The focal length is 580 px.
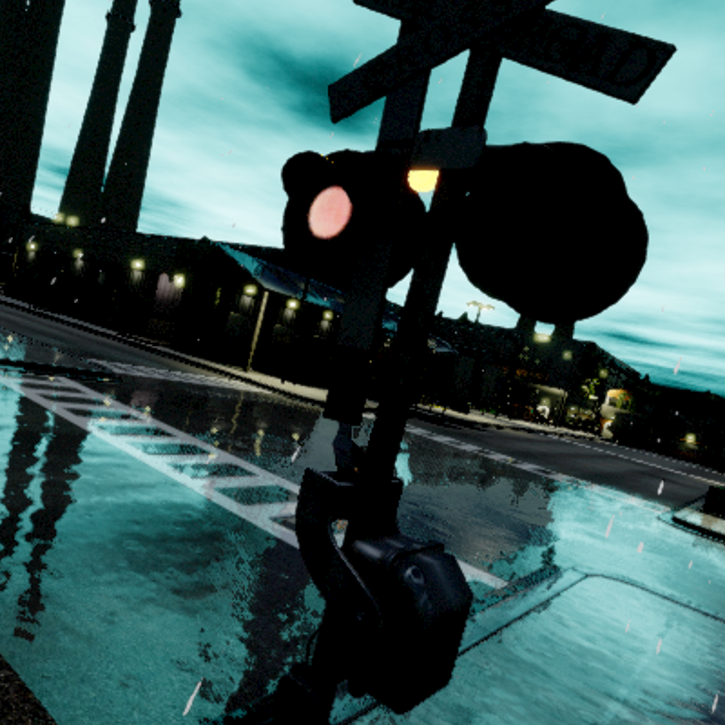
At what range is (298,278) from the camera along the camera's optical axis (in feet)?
148

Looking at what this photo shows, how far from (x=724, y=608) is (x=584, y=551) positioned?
248cm

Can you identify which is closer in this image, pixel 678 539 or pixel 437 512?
pixel 437 512

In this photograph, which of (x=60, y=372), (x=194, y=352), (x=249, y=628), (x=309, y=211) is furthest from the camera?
(x=194, y=352)

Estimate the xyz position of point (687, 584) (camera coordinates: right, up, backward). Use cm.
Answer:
(656, -459, -1296)

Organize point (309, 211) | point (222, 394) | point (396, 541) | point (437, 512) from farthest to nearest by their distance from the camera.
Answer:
point (222, 394) → point (437, 512) → point (309, 211) → point (396, 541)

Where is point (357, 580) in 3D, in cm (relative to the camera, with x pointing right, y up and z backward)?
(-4, -111, -294)

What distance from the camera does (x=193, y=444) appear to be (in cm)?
1302

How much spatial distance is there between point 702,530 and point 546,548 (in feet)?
34.5

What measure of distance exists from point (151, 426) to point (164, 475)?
414 centimetres

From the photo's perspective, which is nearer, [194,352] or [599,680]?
[599,680]

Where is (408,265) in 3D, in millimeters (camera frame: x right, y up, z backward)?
(262, 605, -3733)

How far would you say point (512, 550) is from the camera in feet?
38.4

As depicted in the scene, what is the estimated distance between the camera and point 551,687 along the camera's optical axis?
584 centimetres

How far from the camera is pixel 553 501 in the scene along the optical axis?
19225mm

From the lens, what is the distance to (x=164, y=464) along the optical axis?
35.0 feet

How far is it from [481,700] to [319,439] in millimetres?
13939

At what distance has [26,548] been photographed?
5.83 metres

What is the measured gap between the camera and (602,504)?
21379 mm

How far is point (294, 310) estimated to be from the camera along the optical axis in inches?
1865

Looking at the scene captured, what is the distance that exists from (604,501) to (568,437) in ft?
148

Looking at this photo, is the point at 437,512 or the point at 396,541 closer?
the point at 396,541

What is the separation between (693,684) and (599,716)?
213cm
